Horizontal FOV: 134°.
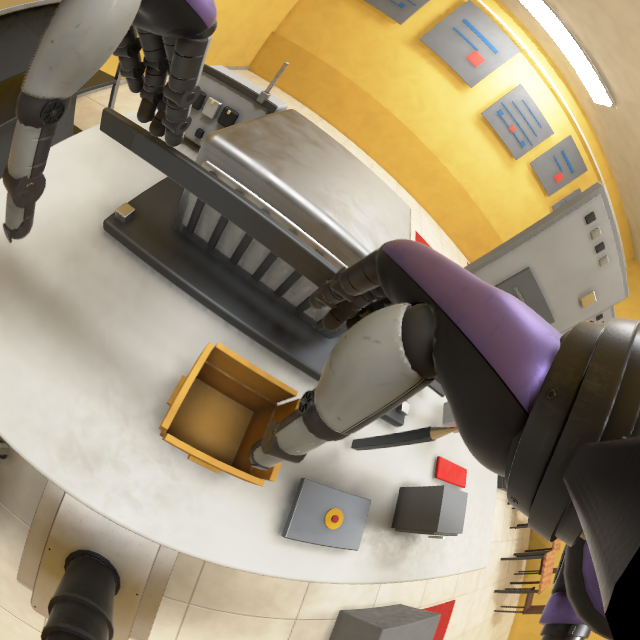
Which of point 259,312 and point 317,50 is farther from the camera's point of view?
point 317,50

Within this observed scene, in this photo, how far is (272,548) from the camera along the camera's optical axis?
0.356 metres

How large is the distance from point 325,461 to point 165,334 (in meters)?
0.387

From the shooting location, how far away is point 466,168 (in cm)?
387.1

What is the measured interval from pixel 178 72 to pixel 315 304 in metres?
0.299

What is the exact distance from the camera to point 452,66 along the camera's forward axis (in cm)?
255.3

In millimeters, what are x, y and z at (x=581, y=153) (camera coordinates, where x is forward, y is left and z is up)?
(2617, -4726, 3009)

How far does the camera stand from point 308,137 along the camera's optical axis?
0.480 metres

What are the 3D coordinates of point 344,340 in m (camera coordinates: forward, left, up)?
(0.146, -0.013, -0.011)

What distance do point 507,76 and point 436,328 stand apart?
5.372 metres

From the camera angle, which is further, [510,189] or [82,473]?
[510,189]

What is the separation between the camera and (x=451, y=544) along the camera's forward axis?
0.587 meters

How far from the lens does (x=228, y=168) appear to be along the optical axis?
345 millimetres

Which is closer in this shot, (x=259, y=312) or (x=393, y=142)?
(x=259, y=312)

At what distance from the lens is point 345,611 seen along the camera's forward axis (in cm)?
94.3

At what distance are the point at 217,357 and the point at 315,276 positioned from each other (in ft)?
0.546

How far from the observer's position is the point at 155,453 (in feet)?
1.082

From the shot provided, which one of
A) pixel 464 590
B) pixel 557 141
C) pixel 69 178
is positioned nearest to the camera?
pixel 69 178

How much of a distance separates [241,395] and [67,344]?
30.8 cm

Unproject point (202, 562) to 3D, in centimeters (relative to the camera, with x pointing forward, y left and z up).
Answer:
(80.1, 52.7, -108.7)

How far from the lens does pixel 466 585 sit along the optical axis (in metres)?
1.533

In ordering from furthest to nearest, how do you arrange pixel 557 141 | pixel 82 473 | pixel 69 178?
pixel 557 141, pixel 69 178, pixel 82 473

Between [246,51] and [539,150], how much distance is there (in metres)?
5.272
